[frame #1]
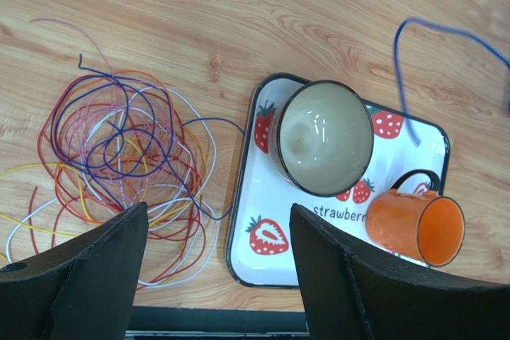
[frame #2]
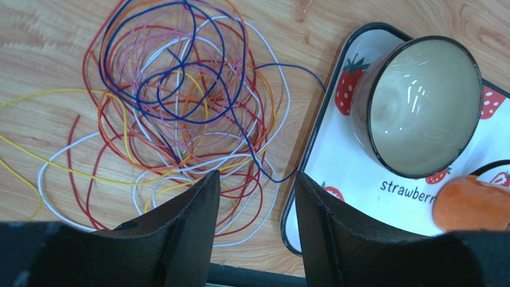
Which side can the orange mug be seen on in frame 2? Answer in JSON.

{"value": "right"}

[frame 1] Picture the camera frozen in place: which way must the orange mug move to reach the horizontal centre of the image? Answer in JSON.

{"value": "left"}

